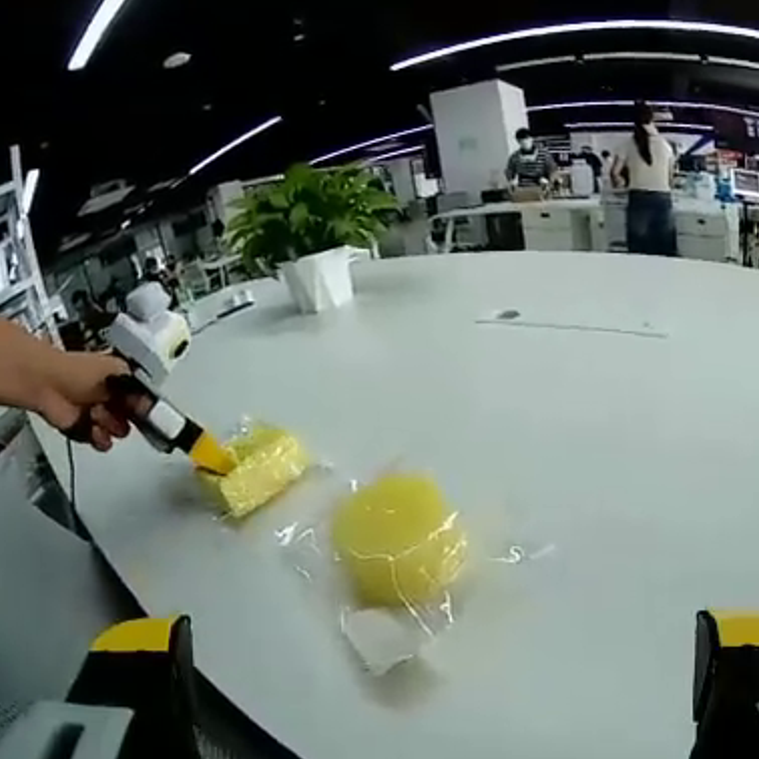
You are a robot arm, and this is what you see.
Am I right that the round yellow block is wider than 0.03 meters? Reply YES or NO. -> YES
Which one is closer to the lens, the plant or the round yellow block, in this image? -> the round yellow block
